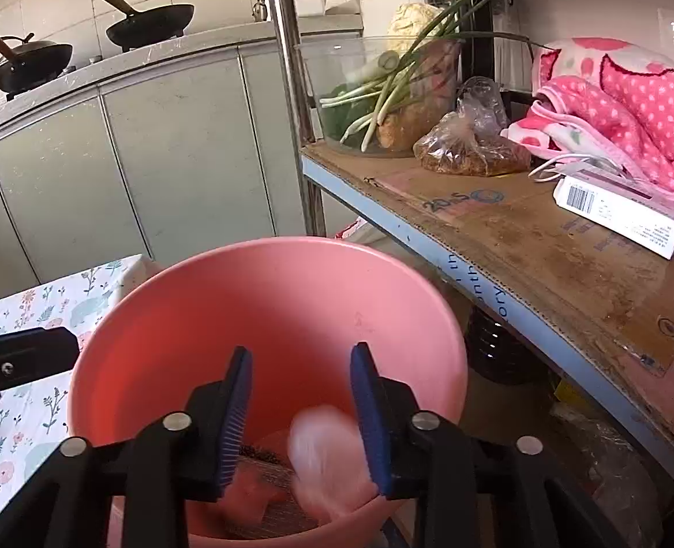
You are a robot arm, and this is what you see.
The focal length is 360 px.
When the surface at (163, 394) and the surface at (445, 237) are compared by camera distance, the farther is the surface at (445, 237).
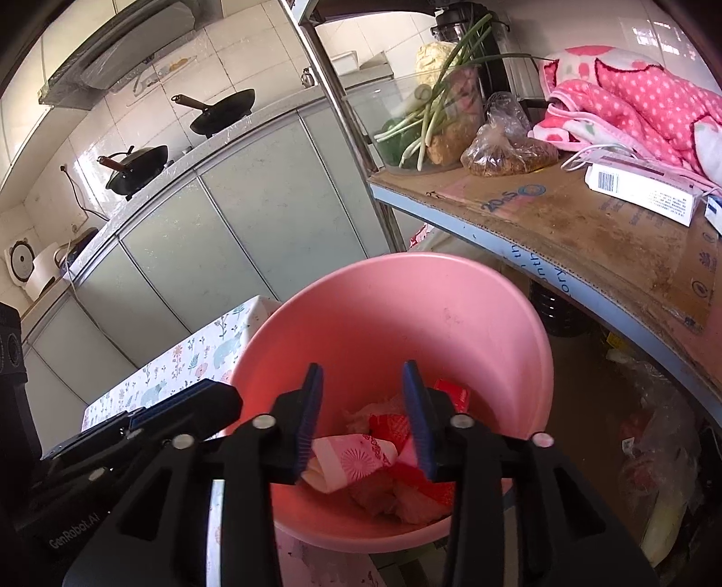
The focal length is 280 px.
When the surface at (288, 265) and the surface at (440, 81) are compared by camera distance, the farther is the surface at (288, 265).
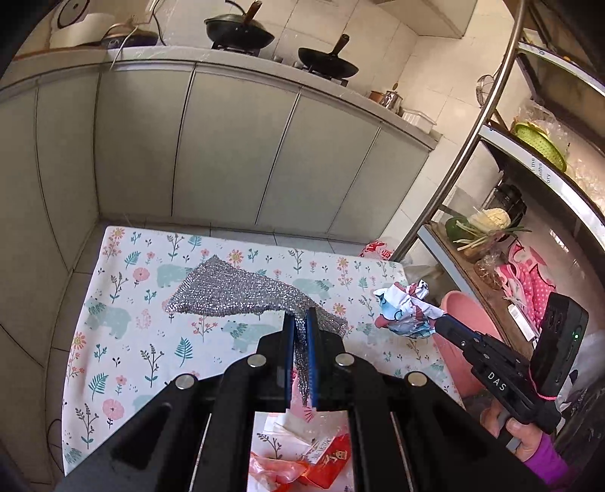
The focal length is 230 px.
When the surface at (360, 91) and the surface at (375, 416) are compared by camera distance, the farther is the surface at (360, 91).
